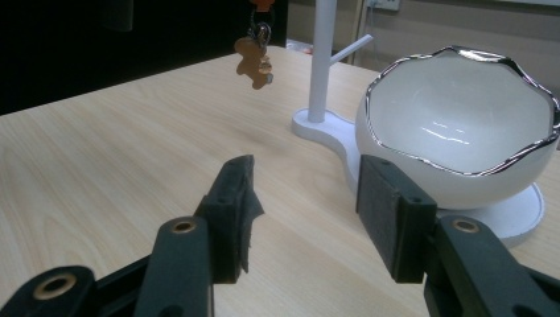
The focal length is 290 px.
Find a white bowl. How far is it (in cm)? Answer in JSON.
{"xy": [457, 116], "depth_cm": 25.5}
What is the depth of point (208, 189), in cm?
26.5
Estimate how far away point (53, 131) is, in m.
0.341
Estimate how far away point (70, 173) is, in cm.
27.9
